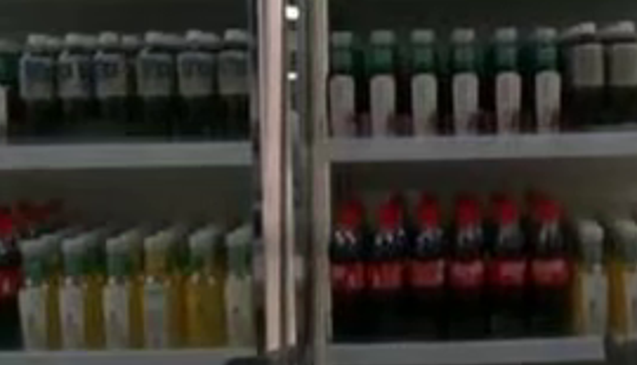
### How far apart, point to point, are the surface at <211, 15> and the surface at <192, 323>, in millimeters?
640 millimeters

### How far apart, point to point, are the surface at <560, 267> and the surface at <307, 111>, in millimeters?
518 millimeters

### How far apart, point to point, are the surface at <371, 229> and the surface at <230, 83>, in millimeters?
361 millimeters

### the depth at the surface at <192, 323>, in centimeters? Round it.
141 centimeters

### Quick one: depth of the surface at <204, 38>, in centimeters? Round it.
144 centimeters

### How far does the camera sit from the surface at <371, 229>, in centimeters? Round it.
139 centimeters

